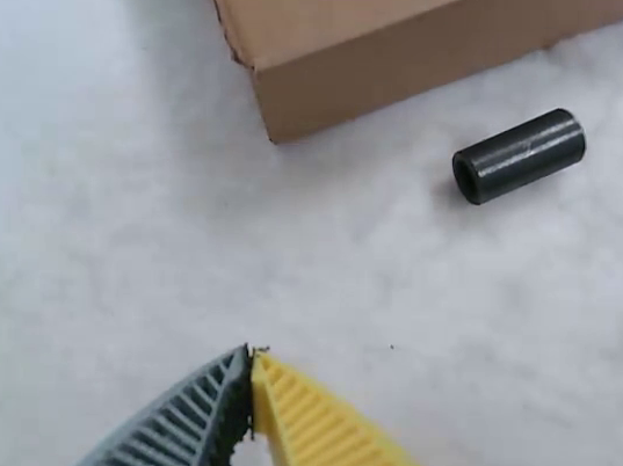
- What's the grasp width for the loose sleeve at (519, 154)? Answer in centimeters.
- approximately 1.7 cm
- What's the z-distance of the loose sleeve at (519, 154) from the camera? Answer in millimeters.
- approximately 156 mm
